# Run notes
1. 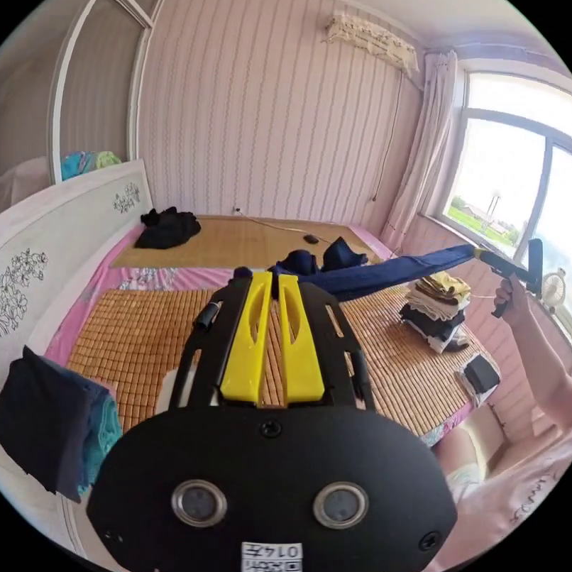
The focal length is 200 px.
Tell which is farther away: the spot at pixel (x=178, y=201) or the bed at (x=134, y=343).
I'd go with the spot at pixel (x=178, y=201).
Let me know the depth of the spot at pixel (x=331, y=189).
The camera is 6.9 ft from the spot at pixel (x=331, y=189).
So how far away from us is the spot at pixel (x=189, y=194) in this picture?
5.7 ft from the camera.
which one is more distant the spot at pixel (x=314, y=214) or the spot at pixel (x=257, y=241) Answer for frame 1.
I think the spot at pixel (x=314, y=214).
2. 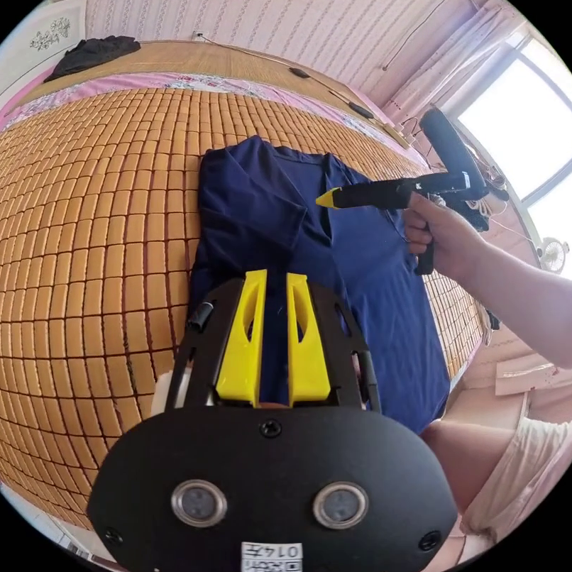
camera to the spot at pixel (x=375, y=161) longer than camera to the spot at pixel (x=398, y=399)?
yep
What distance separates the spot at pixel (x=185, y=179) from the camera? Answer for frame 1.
Roughly 5.3 ft from the viewpoint.
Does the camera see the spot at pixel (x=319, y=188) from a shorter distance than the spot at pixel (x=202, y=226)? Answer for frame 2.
nope
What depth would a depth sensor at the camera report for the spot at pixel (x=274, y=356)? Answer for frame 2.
Depth: 0.8 ft.
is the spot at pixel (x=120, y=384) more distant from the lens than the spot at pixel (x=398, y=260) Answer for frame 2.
nope
